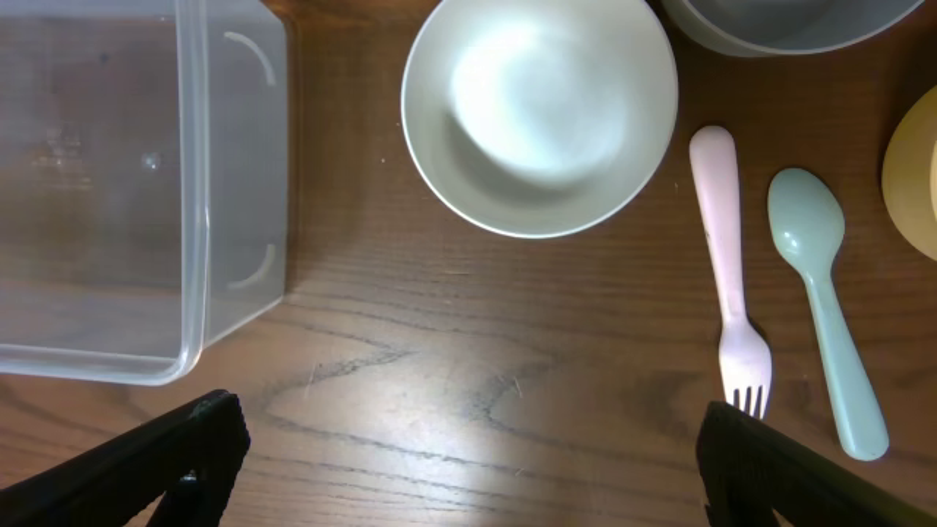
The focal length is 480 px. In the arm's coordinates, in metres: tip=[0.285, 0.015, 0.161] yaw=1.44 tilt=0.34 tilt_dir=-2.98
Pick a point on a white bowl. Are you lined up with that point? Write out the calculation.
White bowl: at (538, 97)
Where the gripper would land: (496, 292)
Gap right in the picture: about 0.020 m
Gap up in the picture: about 0.104 m
Picture right, in the arm's axes = (cos(yaw), sin(yaw)) = (cos(1.44), sin(1.44)) = (0.130, 0.991)
Picture up, in the arm's axes = (-sin(yaw), cos(yaw)) = (-0.991, 0.130)
Move = gap right * picture right + gap up * picture up = 0.020 * (0.130, 0.991) + 0.104 * (-0.991, 0.130) = (-0.100, 0.033) m
New position = tip + move = (0.285, 0.015) + (-0.100, 0.033) = (0.185, 0.048) m
Length of the move = sqrt((-0.100)^2 + 0.033^2) = 0.105 m
Lined up (within 0.02 m)? 0.105 >= 0.02, so no
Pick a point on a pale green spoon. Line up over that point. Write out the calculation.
Pale green spoon: at (805, 212)
Where the gripper would land: (496, 292)
Gap right in the picture: about 0.153 m
Gap up in the picture: about 0.045 m
Picture right, in the arm's axes = (cos(yaw), sin(yaw)) = (cos(1.44), sin(1.44)) = (0.130, 0.991)
Picture up, in the arm's axes = (-sin(yaw), cos(yaw)) = (-0.991, 0.130)
Move = gap right * picture right + gap up * picture up = 0.153 * (0.130, 0.991) + 0.045 * (-0.991, 0.130) = (-0.025, 0.157) m
New position = tip + move = (0.285, 0.015) + (-0.025, 0.157) = (0.260, 0.172) m
Length of the move = sqrt((-0.025)^2 + 0.157^2) = 0.159 m
Lined up before moving (within 0.02 m)? 0.159 >= 0.02, so no
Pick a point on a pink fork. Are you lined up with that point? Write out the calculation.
Pink fork: at (743, 346)
Where the gripper would land: (496, 292)
Gap right in the picture: about 0.130 m
Gap up in the picture: about -0.024 m
Picture right, in the arm's axes = (cos(yaw), sin(yaw)) = (cos(1.44), sin(1.44)) = (0.130, 0.991)
Picture up, in the arm's axes = (-sin(yaw), cos(yaw)) = (-0.991, 0.130)
Move = gap right * picture right + gap up * picture up = 0.130 * (0.130, 0.991) + (-0.024) * (-0.991, 0.130) = (0.041, 0.126) m
New position = tip + move = (0.285, 0.015) + (0.041, 0.126) = (0.326, 0.141) m
Length of the move = sqrt(0.041^2 + 0.126^2) = 0.133 m
Lined up (within 0.02 m)? 0.133 >= 0.02, so no
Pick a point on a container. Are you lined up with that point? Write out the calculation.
Container: at (144, 79)
Where the gripper would land: (496, 292)
Gap right in the picture: about -0.204 m
Gap up in the picture: about 0.119 m
Picture right, in the arm's axes = (cos(yaw), sin(yaw)) = (cos(1.44), sin(1.44)) = (0.130, 0.991)
Picture up, in the arm's axes = (-sin(yaw), cos(yaw)) = (-0.991, 0.130)
Move = gap right * picture right + gap up * picture up = -0.204 * (0.130, 0.991) + 0.119 * (-0.991, 0.130) = (-0.144, -0.187) m
New position = tip + move = (0.285, 0.015) + (-0.144, -0.187) = (0.141, -0.172) m
Length of the move = sqrt((-0.144)^2 + (-0.187)^2) = 0.236 m
Lined up (within 0.02 m)? 0.236 >= 0.02, so no
